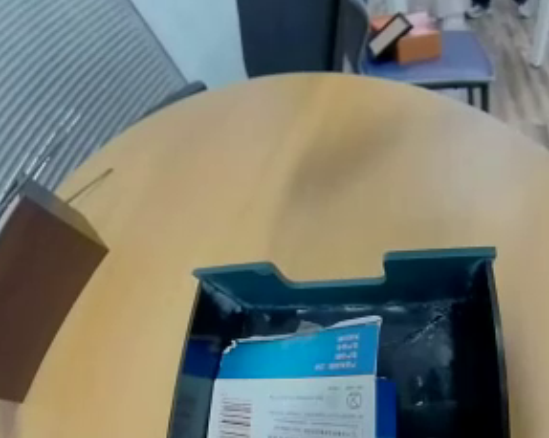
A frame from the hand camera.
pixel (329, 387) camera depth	3 inches
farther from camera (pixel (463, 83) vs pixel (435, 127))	pixel (463, 83)
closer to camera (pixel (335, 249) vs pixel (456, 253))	pixel (456, 253)
